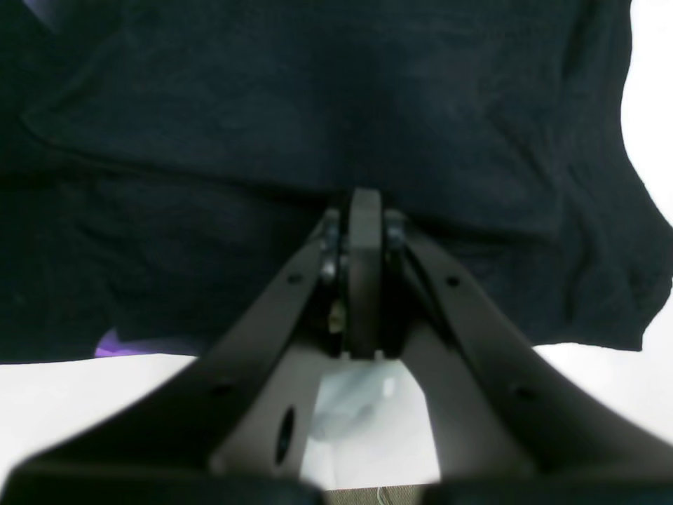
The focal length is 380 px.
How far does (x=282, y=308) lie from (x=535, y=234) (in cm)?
12.2

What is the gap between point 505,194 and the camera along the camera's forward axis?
15.2cm

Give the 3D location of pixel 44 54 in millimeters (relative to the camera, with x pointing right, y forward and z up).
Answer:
(-118, 165, 80)

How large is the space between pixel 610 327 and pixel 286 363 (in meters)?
0.17

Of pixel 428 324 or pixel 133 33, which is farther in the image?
pixel 133 33

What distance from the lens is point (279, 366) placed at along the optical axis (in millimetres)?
63

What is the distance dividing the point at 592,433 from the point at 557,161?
13.5cm

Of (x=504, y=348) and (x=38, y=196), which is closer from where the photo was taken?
(x=504, y=348)

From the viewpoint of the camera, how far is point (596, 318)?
0.536ft

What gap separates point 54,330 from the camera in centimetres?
18.0

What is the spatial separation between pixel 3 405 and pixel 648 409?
0.32m

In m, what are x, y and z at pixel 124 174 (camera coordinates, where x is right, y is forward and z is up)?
(-0.086, 0.165, 0.032)

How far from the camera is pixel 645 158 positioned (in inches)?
6.40

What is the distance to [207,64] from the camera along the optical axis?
0.519 ft

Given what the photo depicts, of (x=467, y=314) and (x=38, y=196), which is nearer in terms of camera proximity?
(x=467, y=314)

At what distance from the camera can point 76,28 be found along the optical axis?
0.535ft

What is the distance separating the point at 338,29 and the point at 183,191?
90 millimetres

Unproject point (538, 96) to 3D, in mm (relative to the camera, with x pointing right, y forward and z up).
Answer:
(83, 151, 64)

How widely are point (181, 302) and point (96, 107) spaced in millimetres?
85

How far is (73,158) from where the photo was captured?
165 mm

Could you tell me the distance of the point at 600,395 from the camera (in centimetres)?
18.3
